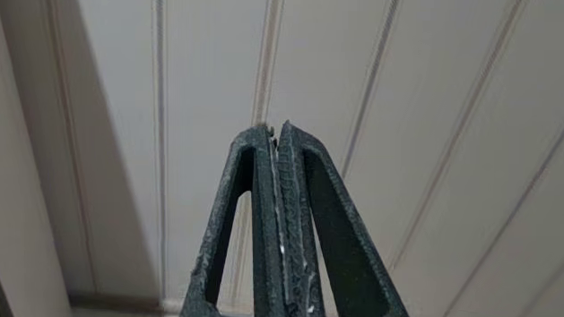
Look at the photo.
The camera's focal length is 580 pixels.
Prompt: Which is the far one, the spot at pixel (59,248) or the spot at pixel (14,124)?
Response: the spot at pixel (59,248)

Prompt: What distance separates the spot at pixel (155,12) from the camera? No need to be exact.
Response: approximately 62 cm

Prompt: Would the spot at pixel (142,151) be farther from the viewpoint than the spot at pixel (13,118)? True or false?
Response: true

Prompt: How far off is the spot at pixel (542,8) from whoever took this picture? No need to be exact.
Response: approximately 63 cm

Prompt: Judge whether the spot at pixel (478,61) lies more than 100 cm away from the camera. True or false?
Response: false

Prompt: The spot at pixel (142,151) and the spot at pixel (13,118): distance? No need to be exact.
Response: approximately 18 cm

